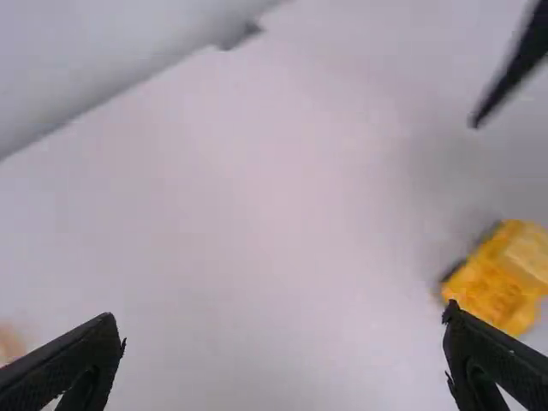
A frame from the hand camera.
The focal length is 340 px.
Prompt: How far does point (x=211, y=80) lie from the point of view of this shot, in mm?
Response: Point (x=211, y=80) sits about 404mm away.

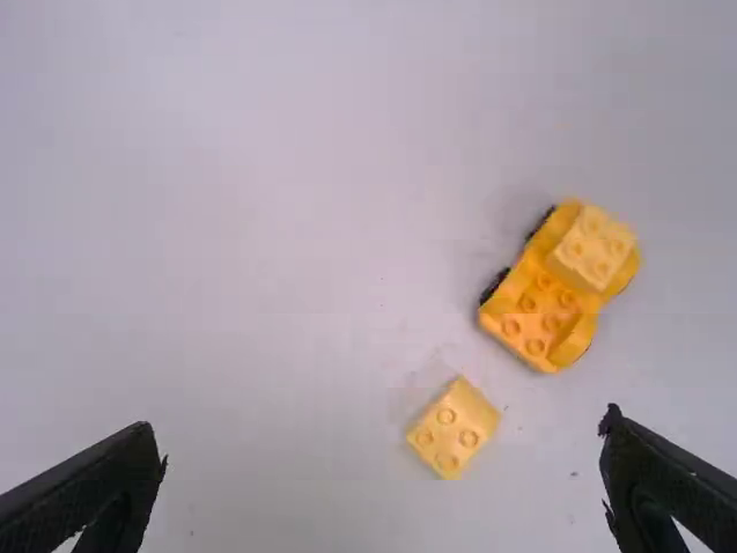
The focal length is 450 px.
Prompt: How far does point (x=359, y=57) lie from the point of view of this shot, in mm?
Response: Point (x=359, y=57) sits about 301mm away.

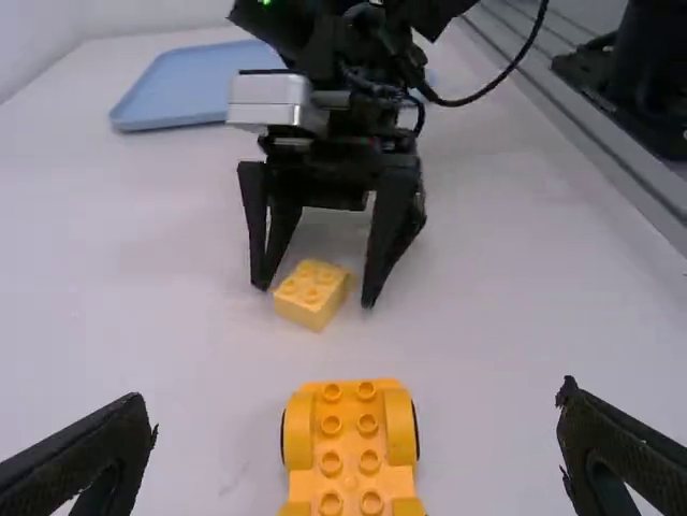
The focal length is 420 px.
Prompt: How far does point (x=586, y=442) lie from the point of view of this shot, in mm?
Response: Point (x=586, y=442) sits about 84mm away.

